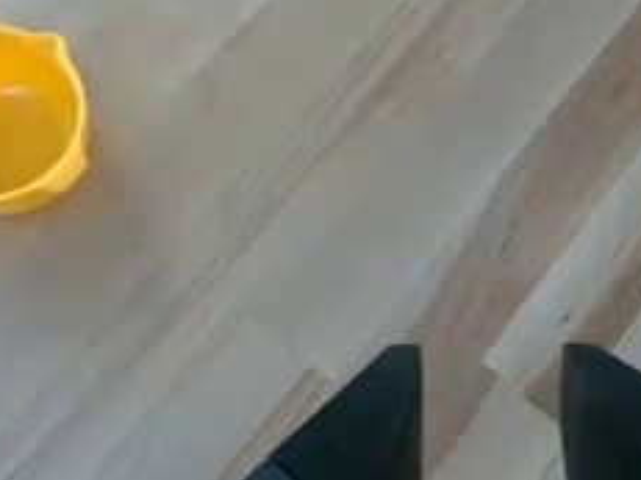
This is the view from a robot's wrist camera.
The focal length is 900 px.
The spot at (270, 20) has a depth from the camera of 419 mm.
The depth of the spot at (492, 173) is 409 mm.
Looking through the camera, the spot at (18, 370) is about 372 mm away.
The estimated depth of the spot at (176, 1) from the camera is 417 mm.
